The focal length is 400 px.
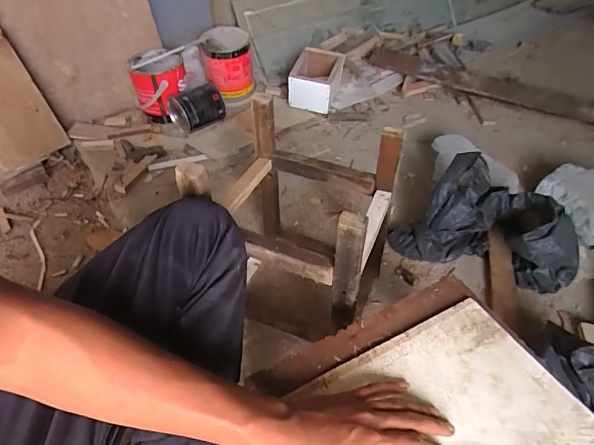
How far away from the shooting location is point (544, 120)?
1207mm

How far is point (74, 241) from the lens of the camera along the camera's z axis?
0.917 meters

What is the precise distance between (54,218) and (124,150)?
0.782 ft

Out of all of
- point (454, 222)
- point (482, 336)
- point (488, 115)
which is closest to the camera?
point (482, 336)

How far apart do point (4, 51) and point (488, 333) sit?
3.817ft

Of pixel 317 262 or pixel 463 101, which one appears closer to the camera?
pixel 317 262

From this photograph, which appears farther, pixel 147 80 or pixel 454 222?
pixel 147 80

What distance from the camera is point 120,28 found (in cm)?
111.8

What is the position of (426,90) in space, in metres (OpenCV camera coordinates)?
(0.422, -0.429, 1.306)

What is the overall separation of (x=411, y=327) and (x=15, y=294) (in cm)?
40.9

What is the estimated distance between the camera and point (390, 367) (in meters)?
0.461

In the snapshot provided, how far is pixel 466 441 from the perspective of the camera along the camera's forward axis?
15.95 inches

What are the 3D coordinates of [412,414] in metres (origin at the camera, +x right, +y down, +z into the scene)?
(0.115, 0.191, 0.399)

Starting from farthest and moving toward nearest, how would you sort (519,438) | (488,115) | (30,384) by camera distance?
(488,115) > (519,438) > (30,384)

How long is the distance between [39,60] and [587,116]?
151.7 centimetres

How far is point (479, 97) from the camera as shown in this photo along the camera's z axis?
4.121 ft

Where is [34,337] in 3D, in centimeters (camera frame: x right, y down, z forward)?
(-18.8, 8.3, 29.0)

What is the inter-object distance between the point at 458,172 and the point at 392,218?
0.206m

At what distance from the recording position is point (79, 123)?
3.706 feet

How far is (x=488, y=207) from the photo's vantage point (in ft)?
2.587

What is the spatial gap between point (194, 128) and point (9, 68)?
447 millimetres

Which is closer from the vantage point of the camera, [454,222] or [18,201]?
[454,222]

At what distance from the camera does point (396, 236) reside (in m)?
0.865
